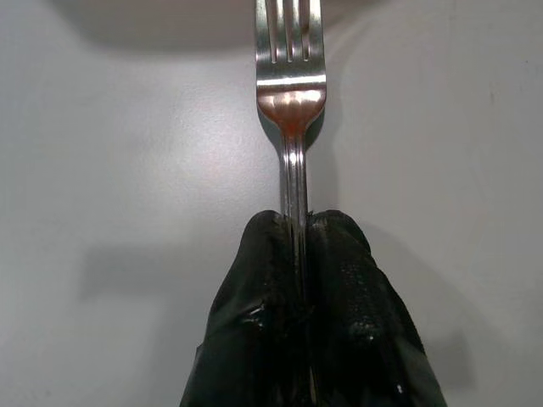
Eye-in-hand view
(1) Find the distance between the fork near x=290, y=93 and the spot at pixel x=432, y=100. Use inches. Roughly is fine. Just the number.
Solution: 2
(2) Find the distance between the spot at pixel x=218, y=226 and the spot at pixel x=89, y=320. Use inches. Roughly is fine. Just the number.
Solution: 2
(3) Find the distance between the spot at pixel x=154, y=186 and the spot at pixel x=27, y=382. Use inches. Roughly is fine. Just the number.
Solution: 3
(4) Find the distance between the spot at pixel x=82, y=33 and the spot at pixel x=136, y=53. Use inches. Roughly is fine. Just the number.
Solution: 1
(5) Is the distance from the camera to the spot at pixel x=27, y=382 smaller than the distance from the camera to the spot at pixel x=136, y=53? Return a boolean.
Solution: True
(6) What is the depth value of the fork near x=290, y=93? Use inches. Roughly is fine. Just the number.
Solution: 4
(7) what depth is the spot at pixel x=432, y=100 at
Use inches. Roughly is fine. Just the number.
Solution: 5
